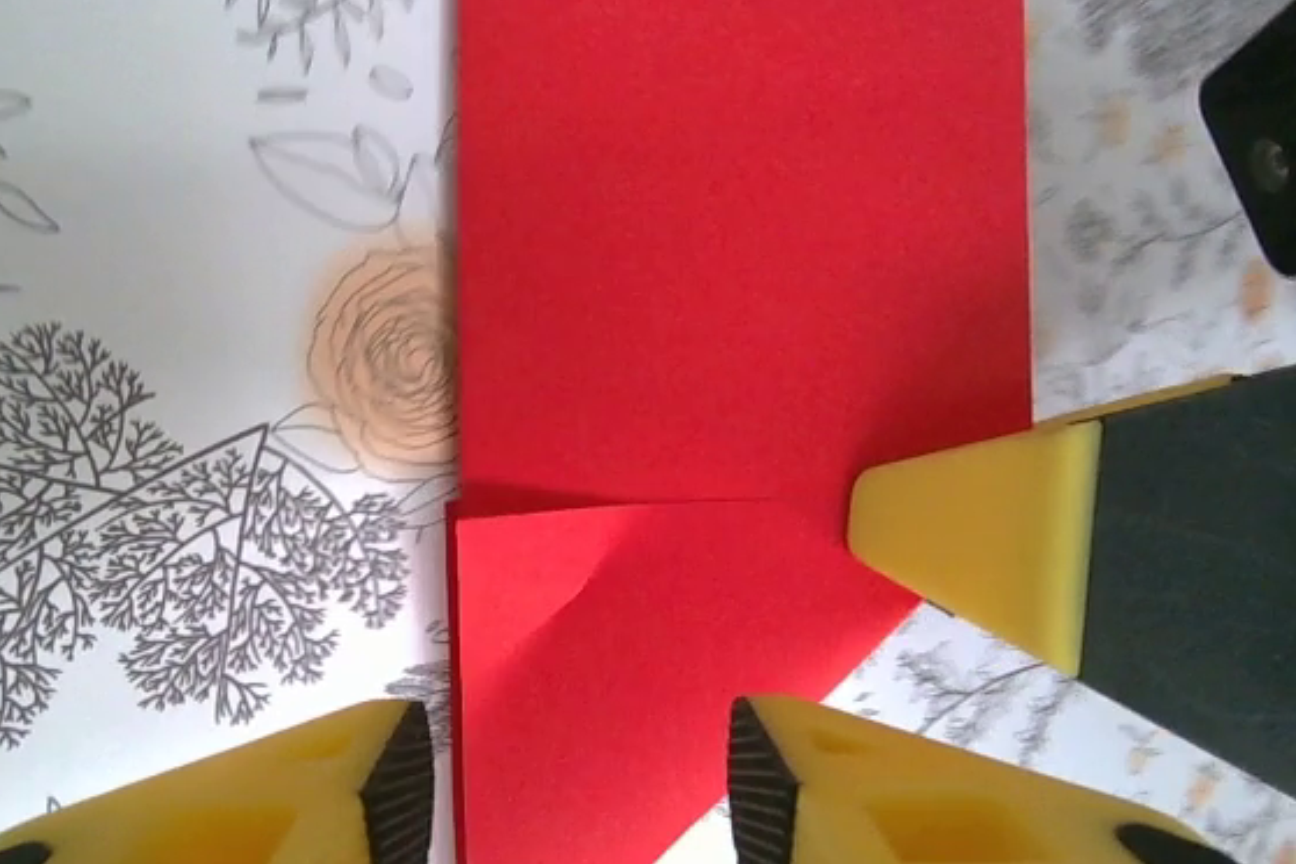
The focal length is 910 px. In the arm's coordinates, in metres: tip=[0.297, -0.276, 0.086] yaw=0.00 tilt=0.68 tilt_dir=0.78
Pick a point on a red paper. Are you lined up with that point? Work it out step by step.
Red paper: pixel (744, 258)
Where the gripper would land if lowered vertically: (370, 611)
Gap right in the picture ≈ 0.057 m
Gap up in the picture ≈ 0.060 m
Picture right, in the arm's axes = (cos(yaw), sin(yaw)) = (cos(0.00), sin(0.00)) = (1.000, 0.000)
Picture up, in the arm's axes = (-sin(yaw), cos(yaw)) = (0.000, 1.000)
Move = gap right · picture right + gap up · picture up = 0.057 · (1.000, 0.000) + 0.060 · (0.000, 1.000) = (0.057, 0.060) m
Goal = tip + move = (0.297, -0.276) + (0.057, 0.060) = (0.354, -0.216) m
Distance to move = √(0.057² + 0.060²) = 0.083 m
Lined up (within 0.02 m)? 0.083 ≥ 0.02, so no
